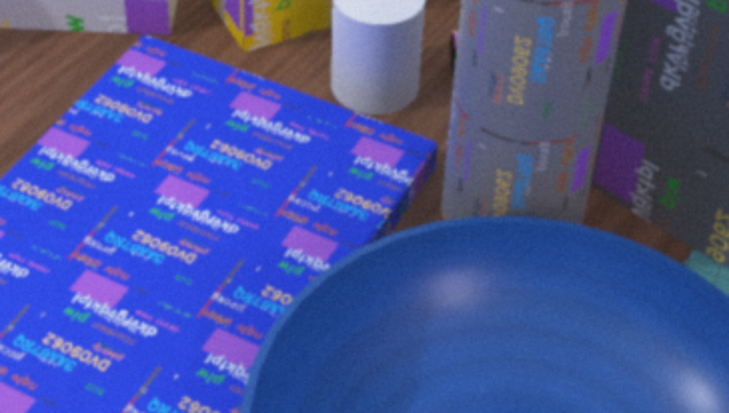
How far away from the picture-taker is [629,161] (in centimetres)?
54.2

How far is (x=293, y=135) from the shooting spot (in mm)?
561

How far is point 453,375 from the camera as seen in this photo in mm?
493

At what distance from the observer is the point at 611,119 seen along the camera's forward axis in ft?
1.761

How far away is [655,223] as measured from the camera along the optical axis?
551 mm

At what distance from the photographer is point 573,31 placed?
454mm

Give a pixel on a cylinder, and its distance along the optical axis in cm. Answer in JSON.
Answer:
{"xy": [377, 41], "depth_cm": 56.3}

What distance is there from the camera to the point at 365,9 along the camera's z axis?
22.17 inches
